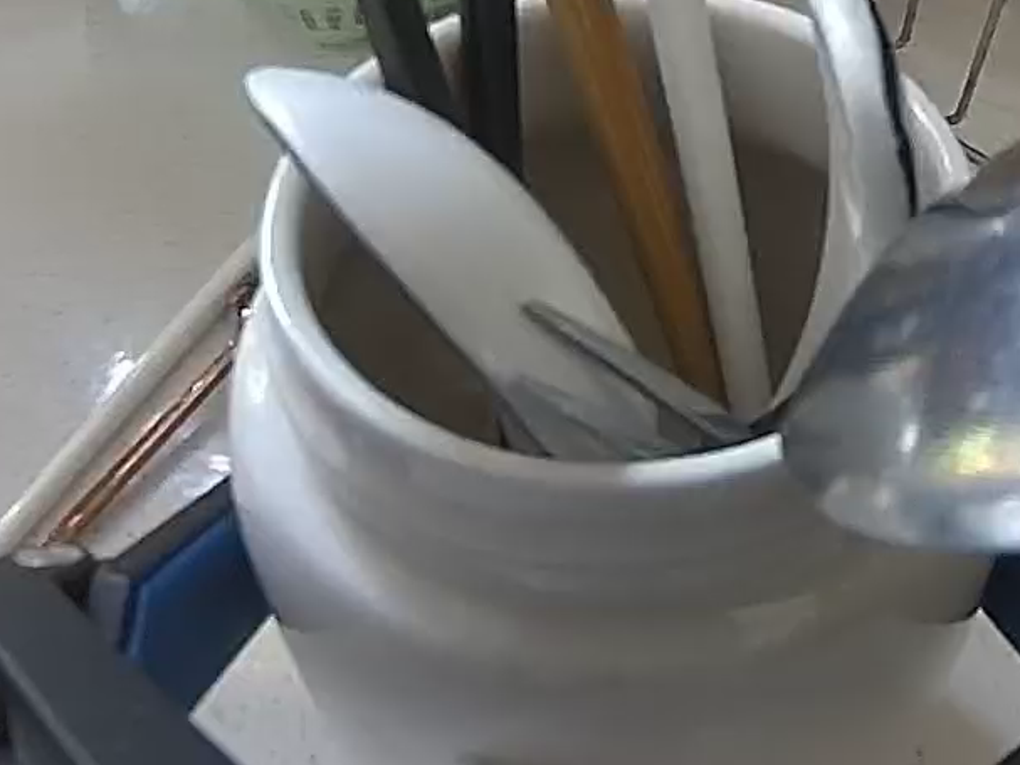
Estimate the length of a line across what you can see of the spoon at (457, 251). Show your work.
Physical span: about 1.3 cm
Edges: (407, 295), (527, 192)
Span in the image = sqrt((527 - 407)^2 + (295 - 192)^2) = 158 px
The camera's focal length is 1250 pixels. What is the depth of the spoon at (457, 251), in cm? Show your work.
Depth = focal length * physical span / span in the image = 1250 * 1.3 / 158 = 10.3 cm
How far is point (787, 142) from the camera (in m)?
0.128
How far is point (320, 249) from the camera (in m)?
0.108
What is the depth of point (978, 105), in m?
0.320
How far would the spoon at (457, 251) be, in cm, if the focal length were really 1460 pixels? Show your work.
Depth = focal length * physical span / span in the image = 1460 * 1.3 / 158 = 12.0 cm
